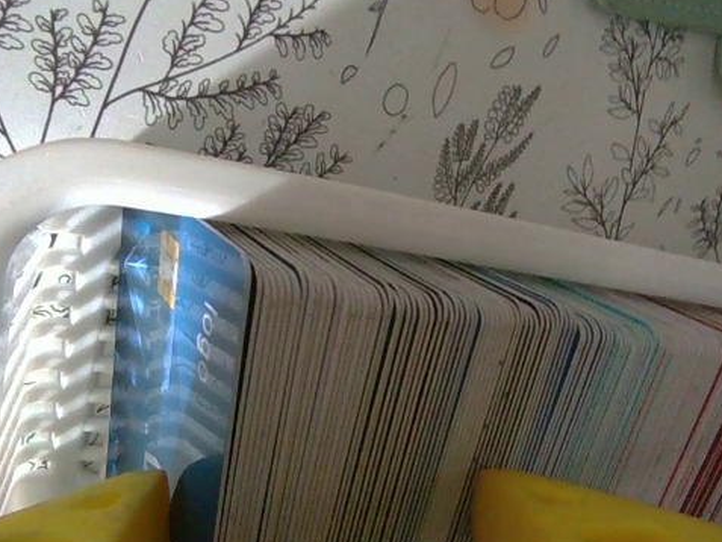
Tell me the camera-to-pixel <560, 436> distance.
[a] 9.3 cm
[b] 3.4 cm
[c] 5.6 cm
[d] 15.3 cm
[a]
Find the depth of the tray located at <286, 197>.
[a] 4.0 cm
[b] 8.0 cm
[b]
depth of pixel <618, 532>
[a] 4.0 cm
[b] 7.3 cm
[b]
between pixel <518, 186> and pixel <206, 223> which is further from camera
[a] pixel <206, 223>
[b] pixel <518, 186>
[b]
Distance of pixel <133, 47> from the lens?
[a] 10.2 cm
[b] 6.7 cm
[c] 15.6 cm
[a]
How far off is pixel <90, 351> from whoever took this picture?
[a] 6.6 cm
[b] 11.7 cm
[b]
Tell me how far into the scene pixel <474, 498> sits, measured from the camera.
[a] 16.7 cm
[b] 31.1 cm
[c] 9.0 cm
[c]
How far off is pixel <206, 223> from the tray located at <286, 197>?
1.1 cm.
